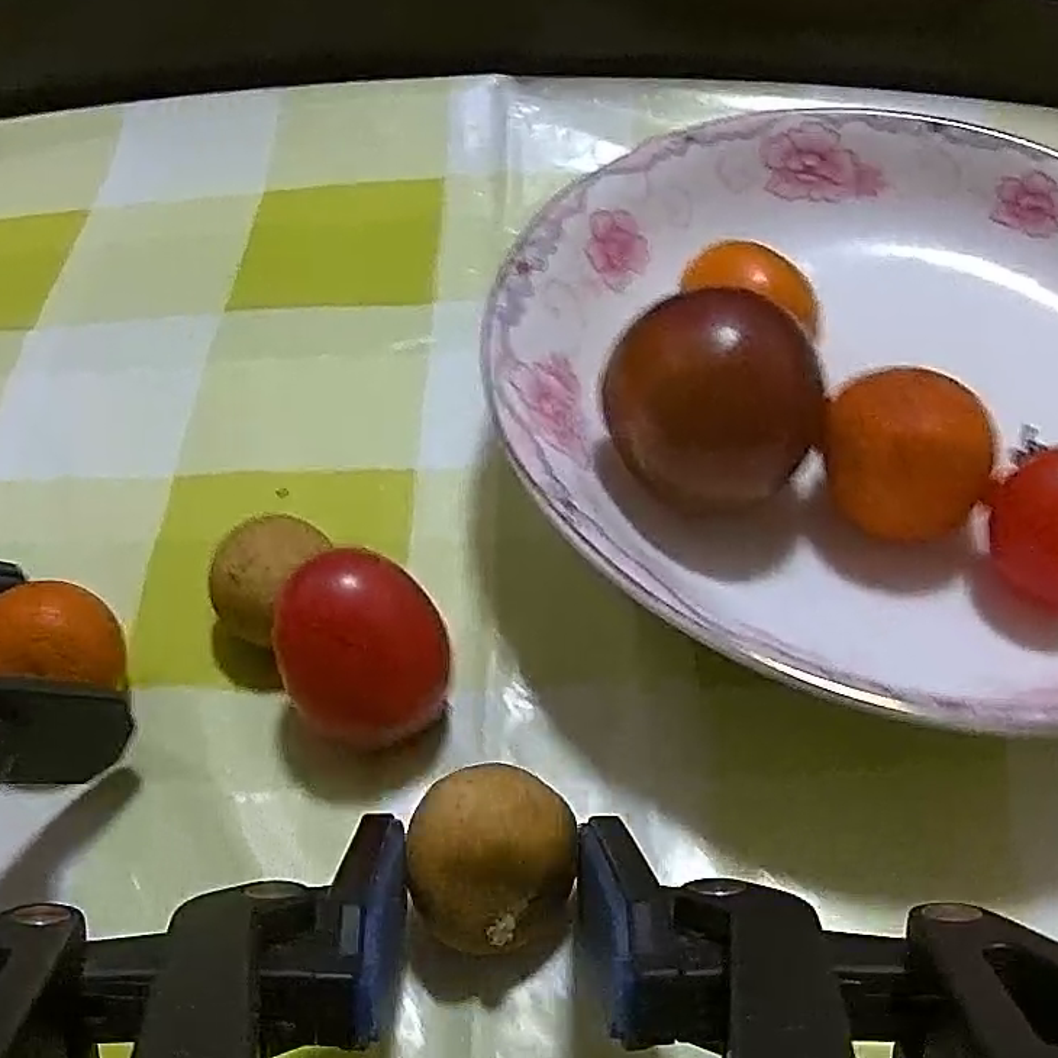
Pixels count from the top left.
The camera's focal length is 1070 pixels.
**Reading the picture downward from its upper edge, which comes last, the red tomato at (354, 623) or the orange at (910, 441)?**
the red tomato

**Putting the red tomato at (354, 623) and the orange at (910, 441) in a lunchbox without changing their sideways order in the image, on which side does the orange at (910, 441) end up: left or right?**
right

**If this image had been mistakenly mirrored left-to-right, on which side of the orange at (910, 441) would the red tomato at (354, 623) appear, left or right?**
right

